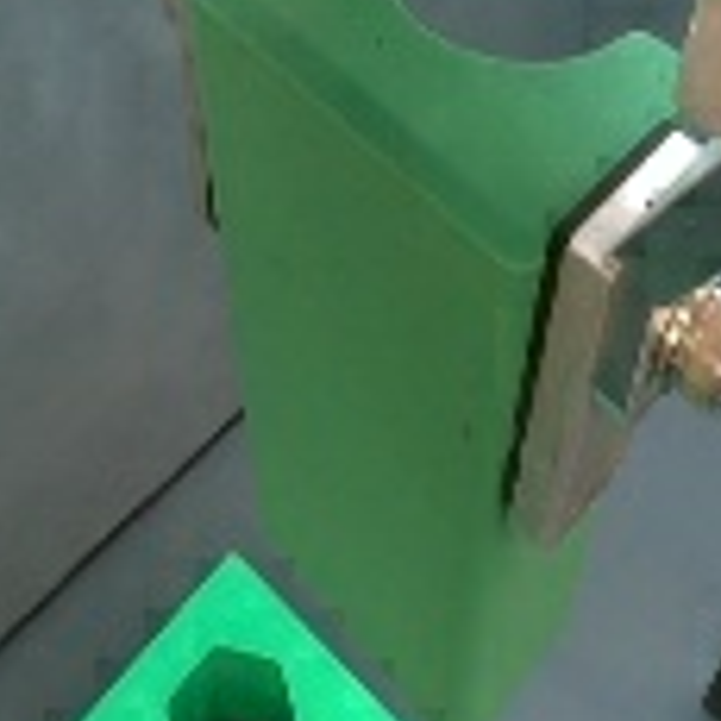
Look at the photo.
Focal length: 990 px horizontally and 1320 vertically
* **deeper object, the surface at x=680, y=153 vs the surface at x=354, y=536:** The surface at x=354, y=536.
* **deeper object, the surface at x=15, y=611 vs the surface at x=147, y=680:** The surface at x=15, y=611.
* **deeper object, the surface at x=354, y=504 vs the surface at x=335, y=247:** The surface at x=354, y=504.
